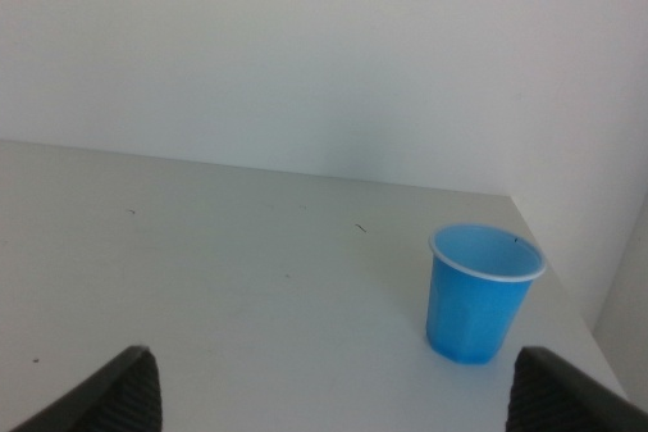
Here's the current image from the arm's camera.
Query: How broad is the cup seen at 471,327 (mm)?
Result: 56
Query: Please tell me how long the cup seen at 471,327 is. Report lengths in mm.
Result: 92
